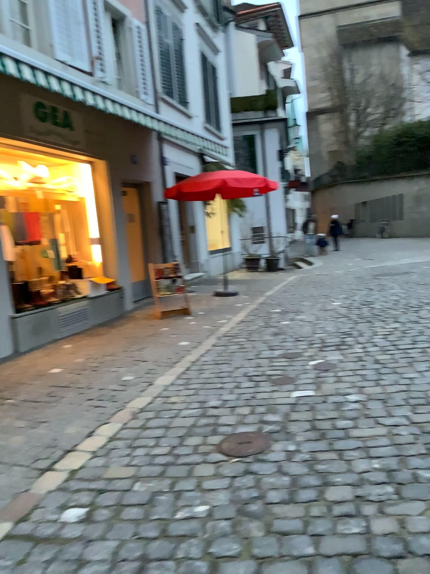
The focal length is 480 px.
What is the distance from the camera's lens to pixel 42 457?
285cm

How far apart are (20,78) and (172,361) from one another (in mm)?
2695

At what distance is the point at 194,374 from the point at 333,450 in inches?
69.9

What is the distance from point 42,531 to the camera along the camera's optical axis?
7.12 ft

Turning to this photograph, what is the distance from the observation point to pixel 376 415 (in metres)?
2.92

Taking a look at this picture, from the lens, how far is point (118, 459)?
2.75 m

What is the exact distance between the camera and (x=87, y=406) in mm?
3592

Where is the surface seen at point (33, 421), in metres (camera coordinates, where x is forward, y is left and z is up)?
(3.36, 1.27, -0.99)

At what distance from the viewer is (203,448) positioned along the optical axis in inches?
109

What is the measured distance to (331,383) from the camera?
3.56 meters

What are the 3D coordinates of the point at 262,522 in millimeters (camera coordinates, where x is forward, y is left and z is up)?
(2021, -204, -1024)

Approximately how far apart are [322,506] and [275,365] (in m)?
2.11

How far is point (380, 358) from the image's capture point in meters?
3.97

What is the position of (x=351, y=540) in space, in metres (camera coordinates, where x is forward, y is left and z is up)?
(1.84, -0.53, -1.00)

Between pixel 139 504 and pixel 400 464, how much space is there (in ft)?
4.22

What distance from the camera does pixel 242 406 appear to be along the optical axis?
334 centimetres

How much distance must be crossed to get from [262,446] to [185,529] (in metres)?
0.78
